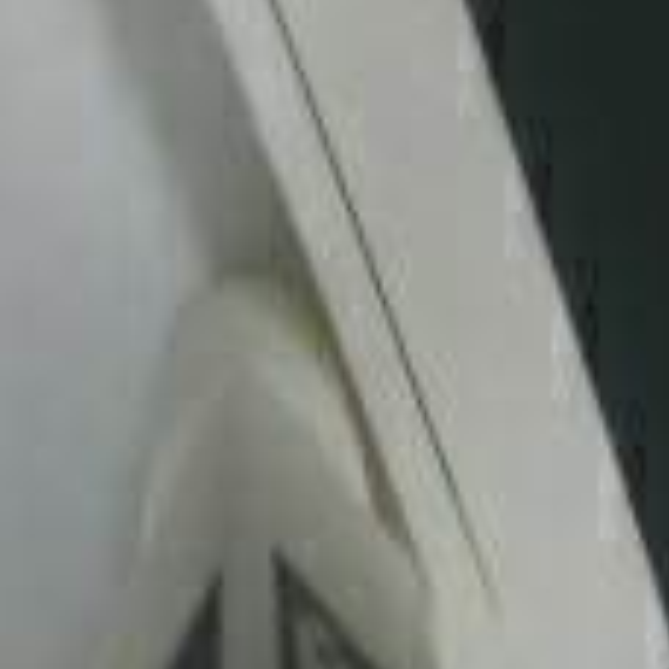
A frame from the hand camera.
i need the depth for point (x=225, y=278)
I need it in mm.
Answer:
Its depth is about 150 mm.
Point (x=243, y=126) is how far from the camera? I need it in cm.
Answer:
Somewhere near 14.7 cm.
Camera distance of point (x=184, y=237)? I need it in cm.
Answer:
14.9 cm from the camera.
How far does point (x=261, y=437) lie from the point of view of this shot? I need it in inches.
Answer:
I'd say 4.2 in.
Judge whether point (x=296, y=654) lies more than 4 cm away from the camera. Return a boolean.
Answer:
True
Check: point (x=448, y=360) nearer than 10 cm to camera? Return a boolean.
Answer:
False
